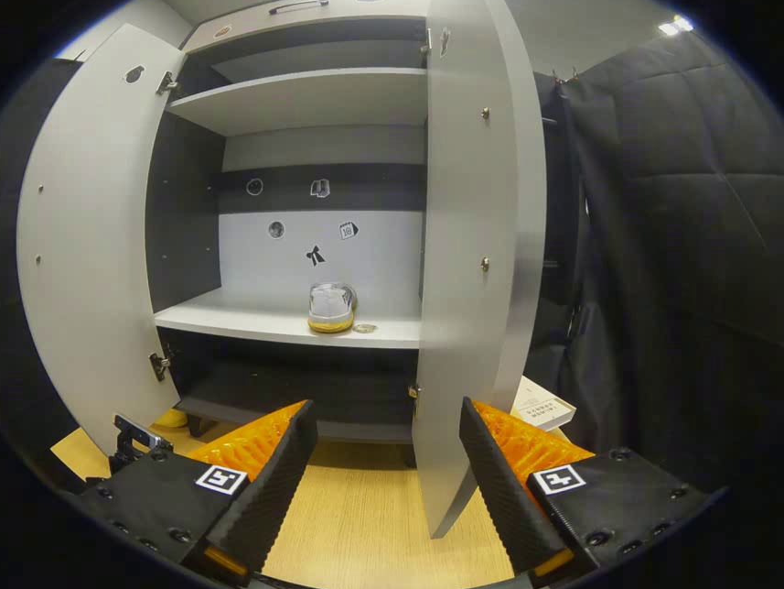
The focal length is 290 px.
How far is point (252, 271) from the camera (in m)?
0.651
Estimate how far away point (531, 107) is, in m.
0.099
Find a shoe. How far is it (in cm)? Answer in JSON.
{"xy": [334, 297], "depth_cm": 41.3}
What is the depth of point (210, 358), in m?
0.575
